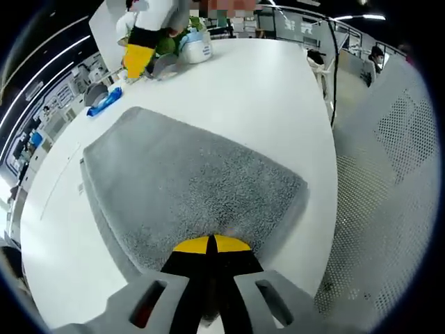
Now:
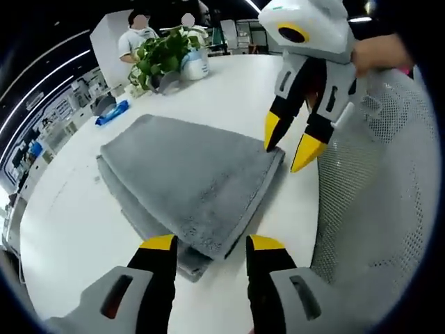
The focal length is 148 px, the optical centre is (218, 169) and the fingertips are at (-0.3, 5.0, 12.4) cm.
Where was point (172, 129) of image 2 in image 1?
[160, 130]
